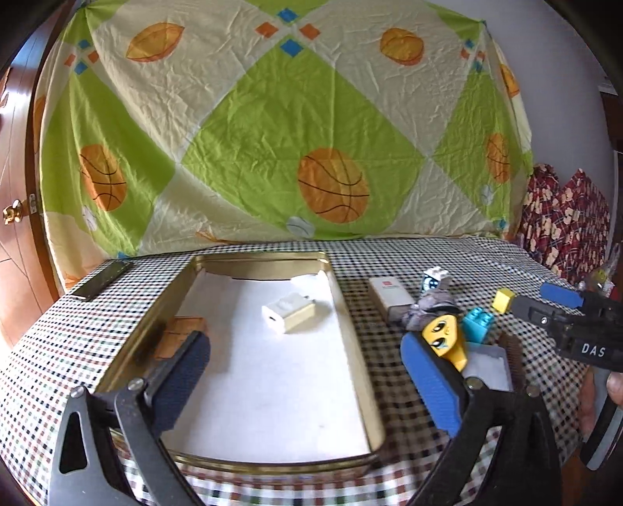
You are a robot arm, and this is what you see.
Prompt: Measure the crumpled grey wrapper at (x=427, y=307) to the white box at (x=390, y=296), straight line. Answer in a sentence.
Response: The crumpled grey wrapper at (x=427, y=307) and the white box at (x=390, y=296) are 5.6 centimeters apart.

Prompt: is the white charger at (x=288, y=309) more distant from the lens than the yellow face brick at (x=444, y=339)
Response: yes

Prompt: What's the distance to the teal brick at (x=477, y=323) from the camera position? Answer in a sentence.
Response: The distance between the lens and the teal brick at (x=477, y=323) is 19.9 centimeters.

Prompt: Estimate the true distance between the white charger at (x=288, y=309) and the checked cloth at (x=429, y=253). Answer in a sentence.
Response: The actual distance between the white charger at (x=288, y=309) and the checked cloth at (x=429, y=253) is close to 37.2 centimeters.

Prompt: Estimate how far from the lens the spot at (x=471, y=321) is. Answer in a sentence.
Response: The spot at (x=471, y=321) sits 20.5 centimeters from the camera.

